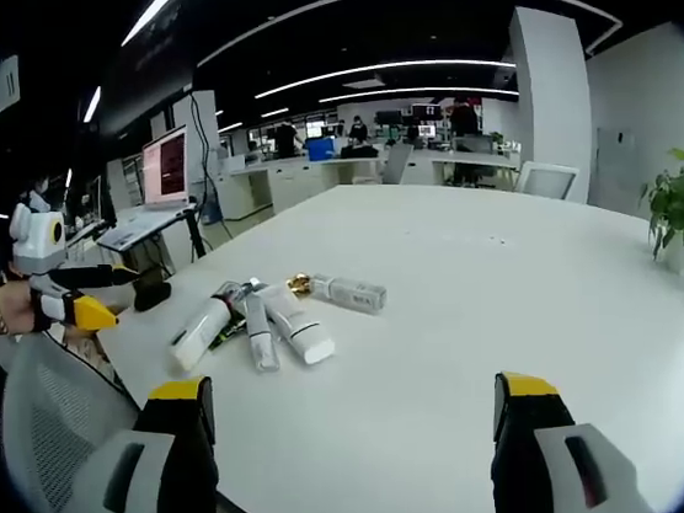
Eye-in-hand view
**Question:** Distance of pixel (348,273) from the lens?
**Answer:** 47.4 cm

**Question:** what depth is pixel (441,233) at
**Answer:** 59.2 cm

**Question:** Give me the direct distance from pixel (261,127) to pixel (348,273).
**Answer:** 600.1 cm

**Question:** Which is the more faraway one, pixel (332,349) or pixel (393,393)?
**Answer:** pixel (332,349)

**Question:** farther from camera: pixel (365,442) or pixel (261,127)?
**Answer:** pixel (261,127)

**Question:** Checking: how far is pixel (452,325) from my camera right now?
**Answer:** 31.2 cm

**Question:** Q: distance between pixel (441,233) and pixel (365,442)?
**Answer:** 50.9 cm

